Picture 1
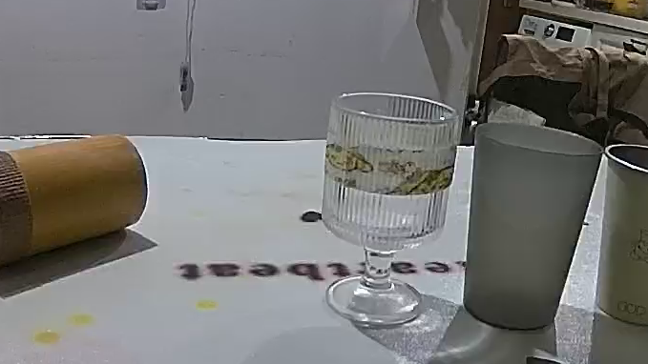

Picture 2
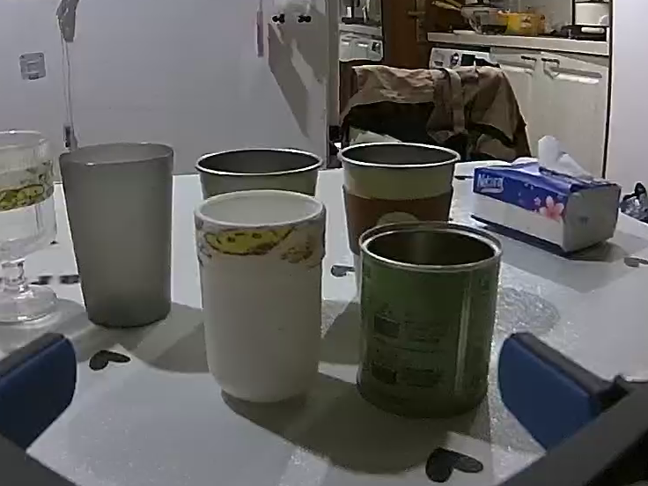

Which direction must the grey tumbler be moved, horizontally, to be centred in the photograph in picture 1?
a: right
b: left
b
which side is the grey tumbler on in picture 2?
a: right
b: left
b
